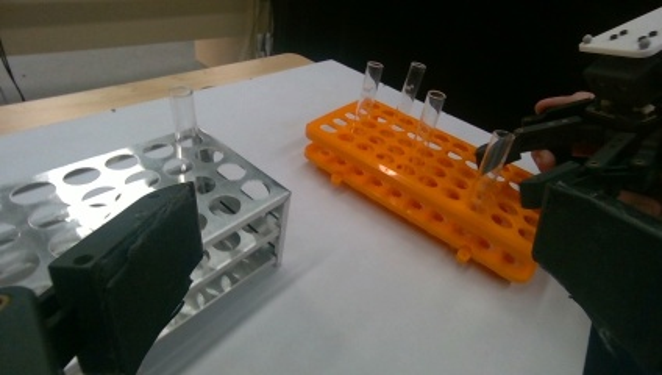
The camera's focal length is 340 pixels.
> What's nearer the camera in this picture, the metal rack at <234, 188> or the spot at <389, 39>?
The metal rack at <234, 188>
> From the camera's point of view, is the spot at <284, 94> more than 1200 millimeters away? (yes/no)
No
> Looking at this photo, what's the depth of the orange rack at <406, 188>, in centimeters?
29.6 centimeters
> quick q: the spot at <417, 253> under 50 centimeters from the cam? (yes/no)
Yes
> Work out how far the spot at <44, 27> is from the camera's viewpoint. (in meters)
1.205 meters
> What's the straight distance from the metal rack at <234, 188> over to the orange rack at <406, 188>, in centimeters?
15.1 centimeters
